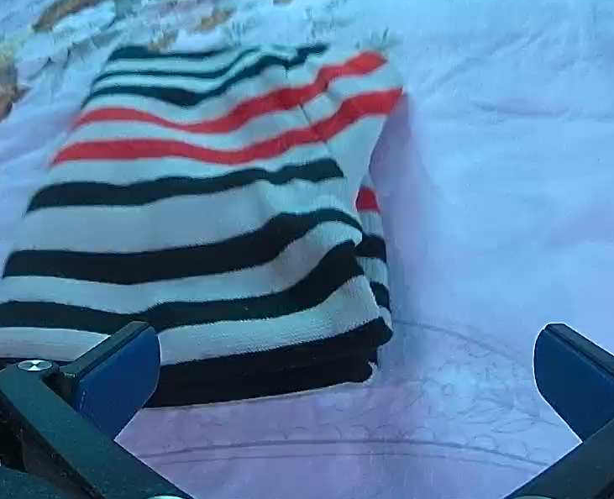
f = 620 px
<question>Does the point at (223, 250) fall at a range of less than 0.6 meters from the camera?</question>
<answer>yes</answer>
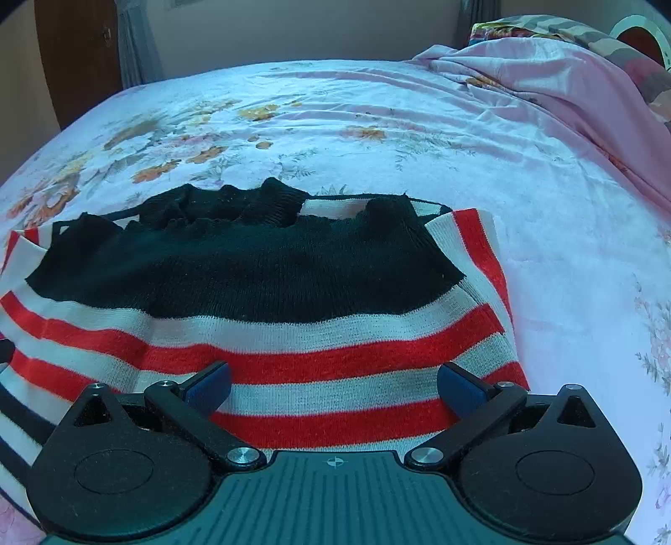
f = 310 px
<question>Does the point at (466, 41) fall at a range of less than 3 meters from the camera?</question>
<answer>yes</answer>
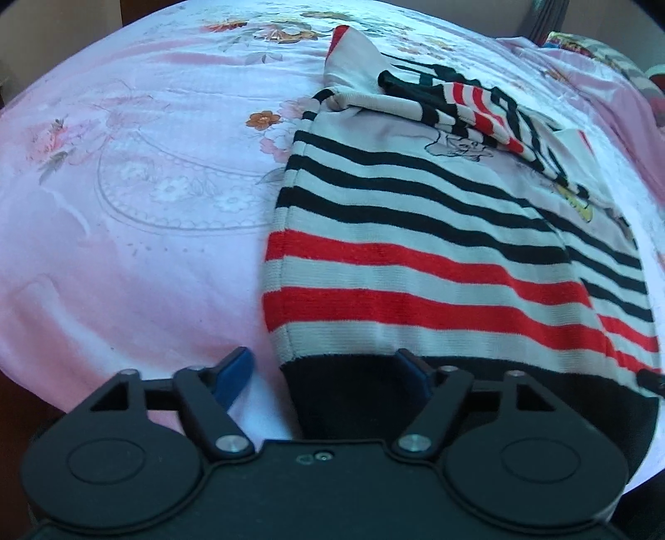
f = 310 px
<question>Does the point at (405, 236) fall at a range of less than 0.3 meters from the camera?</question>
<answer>yes</answer>
